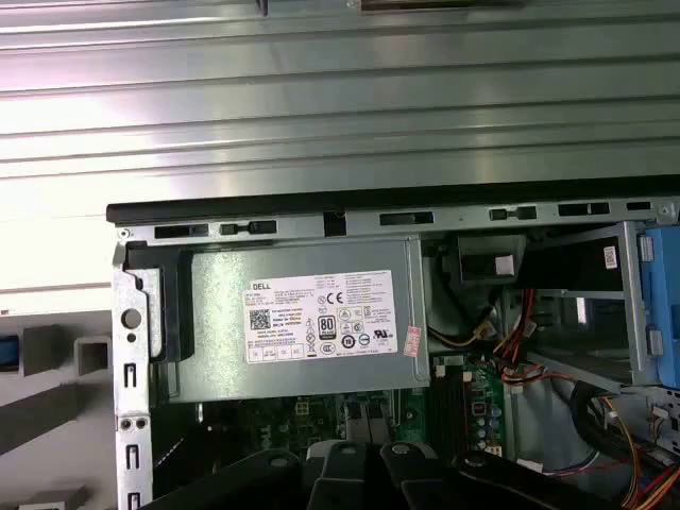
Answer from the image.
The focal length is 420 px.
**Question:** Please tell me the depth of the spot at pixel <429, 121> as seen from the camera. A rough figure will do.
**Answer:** The spot at pixel <429, 121> has a depth from the camera of 0.38m.

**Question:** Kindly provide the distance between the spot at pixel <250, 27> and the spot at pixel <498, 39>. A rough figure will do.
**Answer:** From the spot at pixel <250, 27> to the spot at pixel <498, 39> it is 0.23m.

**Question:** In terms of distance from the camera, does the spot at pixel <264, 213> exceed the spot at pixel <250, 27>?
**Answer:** No

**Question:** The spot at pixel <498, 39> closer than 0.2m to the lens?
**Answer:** No

